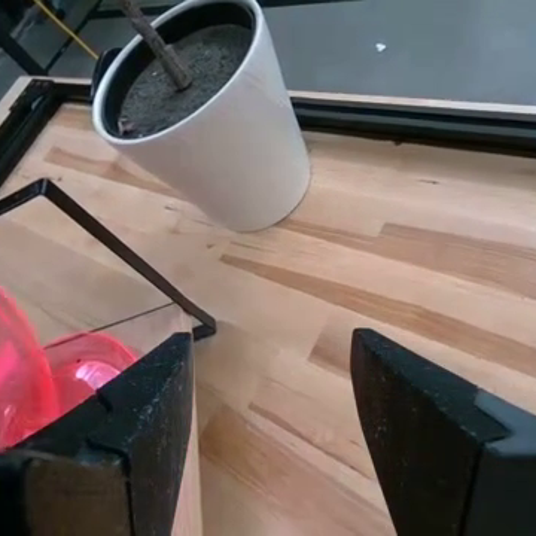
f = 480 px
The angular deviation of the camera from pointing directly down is 38 degrees.
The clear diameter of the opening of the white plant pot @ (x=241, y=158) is 4.8 inches.
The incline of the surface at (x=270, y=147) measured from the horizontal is 83 degrees.
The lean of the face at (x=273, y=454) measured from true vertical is 90 degrees.
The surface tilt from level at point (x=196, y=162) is 80 degrees.
